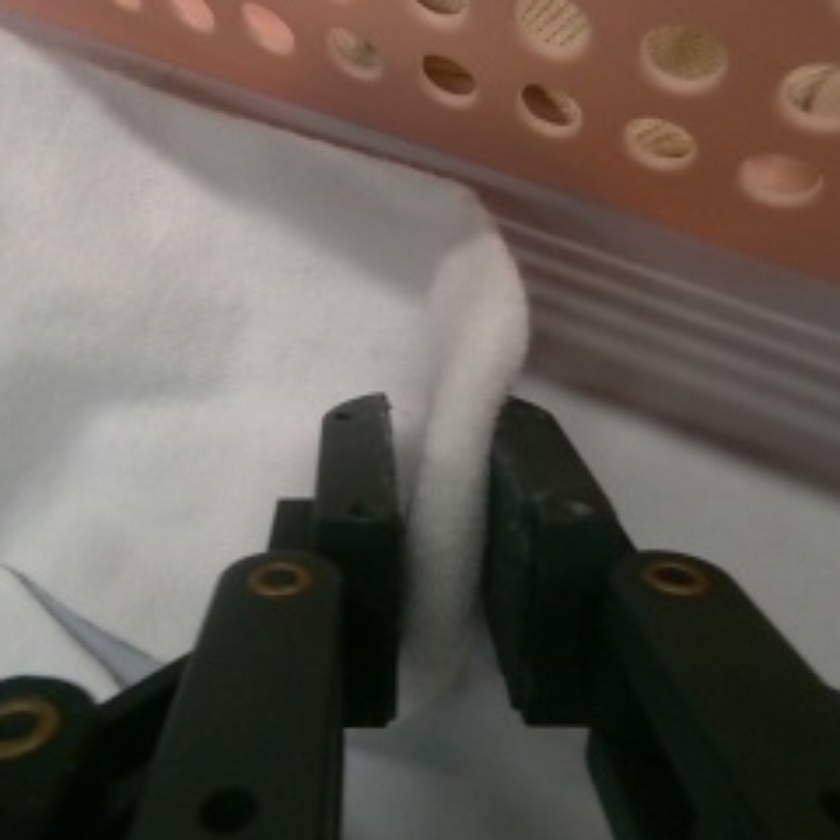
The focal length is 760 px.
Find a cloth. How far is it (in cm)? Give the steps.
Pixel: (40, 292)
Edges: (27, 577), (179, 104)
Size in pixels = √((179 − 27)² + (577 − 104)²) = 497 px
Physical size ≈ 7.8 cm
Distance from the camera = focal length × physical size ÷ size in pixels = 760 × 7.8 ÷ 497 = 11.9 cm
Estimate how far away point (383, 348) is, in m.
0.101
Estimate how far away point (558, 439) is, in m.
0.085
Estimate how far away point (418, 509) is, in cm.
8.9
